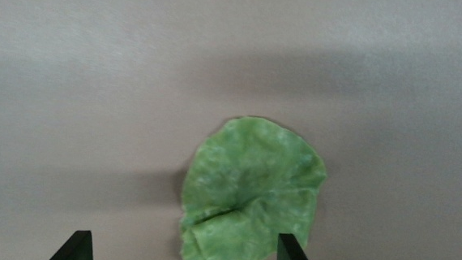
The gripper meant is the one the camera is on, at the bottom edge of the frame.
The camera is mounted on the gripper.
Q: I need to center on the lettuce leaf @ <254, 179>. Shift left or right?
A: Right.
Q: How far does the hand have to reach forward to get level with the lettuce leaf @ <254, 179>? Give it in m. Round it.
A: 0.08 m.
